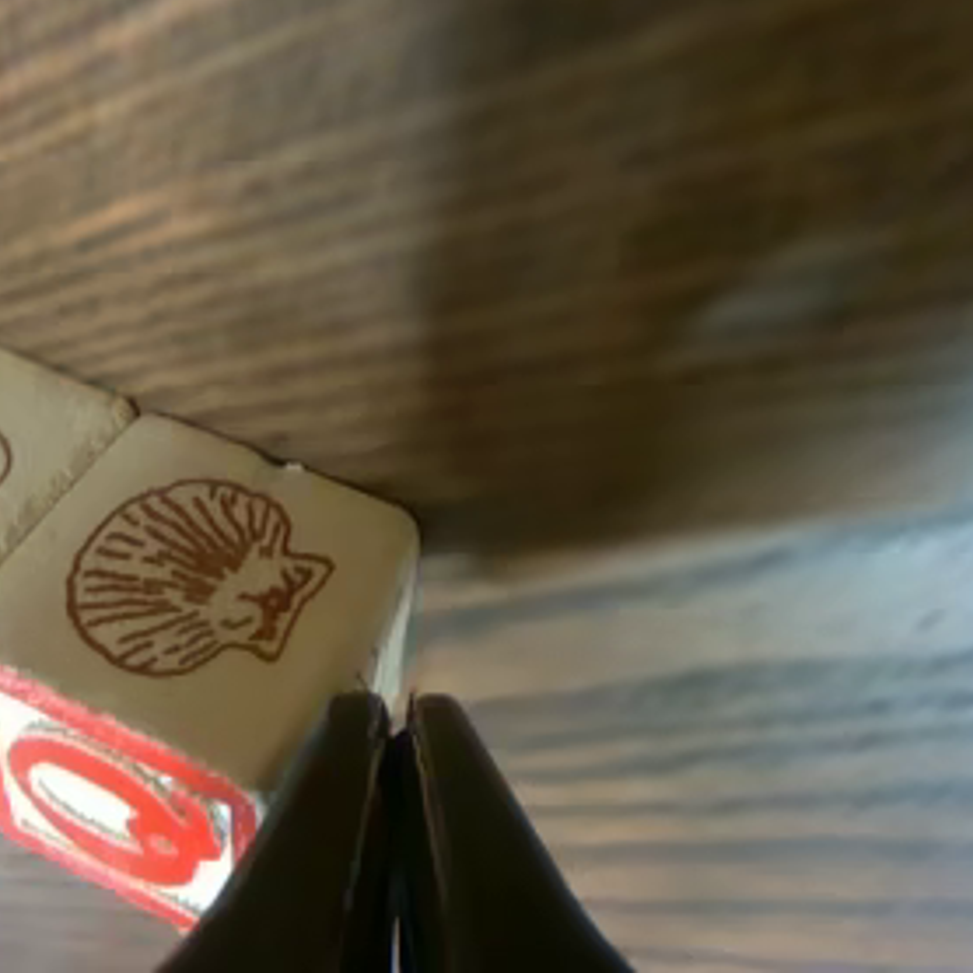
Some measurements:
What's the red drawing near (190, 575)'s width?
roughly 19 millimeters
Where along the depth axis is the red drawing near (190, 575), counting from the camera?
It's roughly 96 millimeters from the lens.
